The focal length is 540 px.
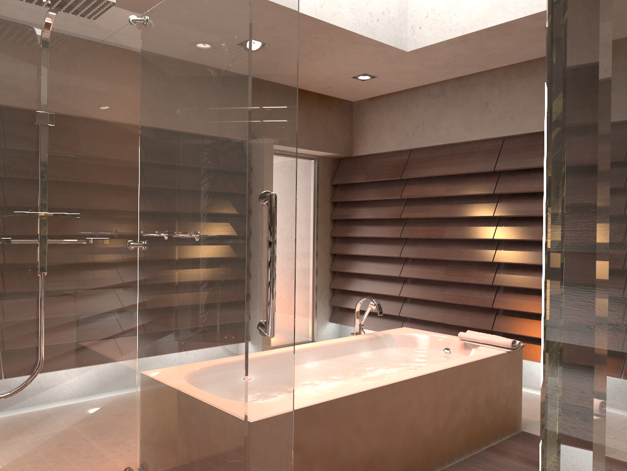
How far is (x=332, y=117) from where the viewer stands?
5627mm

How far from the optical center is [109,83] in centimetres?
143

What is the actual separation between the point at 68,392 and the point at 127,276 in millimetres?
331

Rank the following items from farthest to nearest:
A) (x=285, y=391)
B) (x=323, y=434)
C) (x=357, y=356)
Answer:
(x=357, y=356), (x=323, y=434), (x=285, y=391)

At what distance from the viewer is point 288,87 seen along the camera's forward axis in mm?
1569

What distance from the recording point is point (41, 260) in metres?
1.39

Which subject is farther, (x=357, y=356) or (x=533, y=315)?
(x=533, y=315)

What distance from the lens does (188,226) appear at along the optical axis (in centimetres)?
149

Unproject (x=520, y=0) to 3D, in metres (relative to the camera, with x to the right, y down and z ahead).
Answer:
(1.26, -1.42, 3.30)

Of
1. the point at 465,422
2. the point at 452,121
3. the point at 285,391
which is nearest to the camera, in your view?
the point at 285,391

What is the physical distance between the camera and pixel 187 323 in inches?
58.8

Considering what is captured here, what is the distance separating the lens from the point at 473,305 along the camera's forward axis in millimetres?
4657

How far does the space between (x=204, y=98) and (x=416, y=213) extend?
3.83 metres

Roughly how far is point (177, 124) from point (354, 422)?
147cm

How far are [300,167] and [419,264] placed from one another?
1.62 m

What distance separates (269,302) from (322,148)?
13.8 feet

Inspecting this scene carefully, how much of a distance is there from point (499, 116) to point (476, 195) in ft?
2.26

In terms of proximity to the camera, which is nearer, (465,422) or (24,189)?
(24,189)

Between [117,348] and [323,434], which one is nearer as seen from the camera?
[117,348]

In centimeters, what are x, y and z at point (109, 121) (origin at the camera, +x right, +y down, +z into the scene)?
(-54, -30, 143)

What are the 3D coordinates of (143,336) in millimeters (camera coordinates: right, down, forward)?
(-457, 272, 1460)

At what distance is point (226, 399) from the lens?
153cm

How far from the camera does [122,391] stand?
1.45 metres
